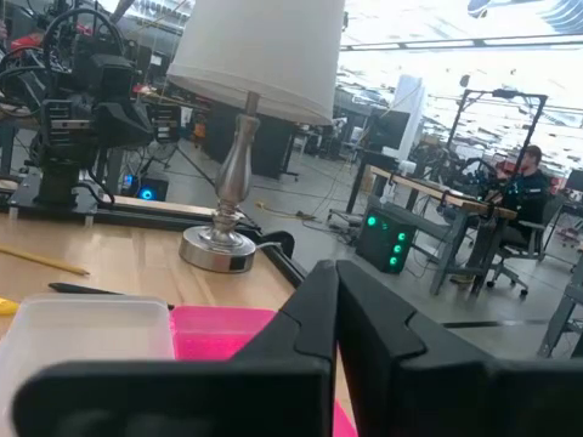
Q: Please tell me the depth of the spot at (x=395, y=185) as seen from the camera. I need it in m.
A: 3.85
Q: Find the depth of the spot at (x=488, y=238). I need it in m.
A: 3.36
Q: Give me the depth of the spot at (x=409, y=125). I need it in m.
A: 4.08
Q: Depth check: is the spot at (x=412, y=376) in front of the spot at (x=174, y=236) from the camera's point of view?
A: Yes
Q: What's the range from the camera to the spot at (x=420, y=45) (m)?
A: 4.99
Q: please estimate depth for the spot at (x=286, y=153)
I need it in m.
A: 5.28
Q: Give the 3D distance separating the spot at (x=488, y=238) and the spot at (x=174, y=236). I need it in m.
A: 3.27
